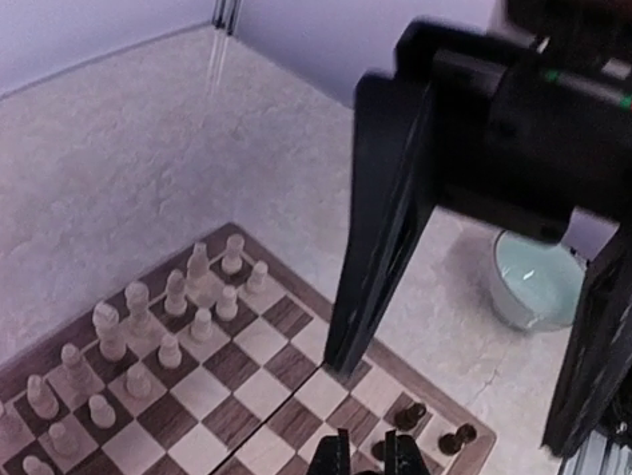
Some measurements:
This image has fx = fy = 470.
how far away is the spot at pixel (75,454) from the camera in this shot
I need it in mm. 247
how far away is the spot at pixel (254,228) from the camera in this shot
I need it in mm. 444
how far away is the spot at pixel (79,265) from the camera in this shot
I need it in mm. 366
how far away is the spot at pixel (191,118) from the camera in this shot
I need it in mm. 533
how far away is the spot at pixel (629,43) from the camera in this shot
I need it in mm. 71
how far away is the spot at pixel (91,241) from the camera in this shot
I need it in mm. 385
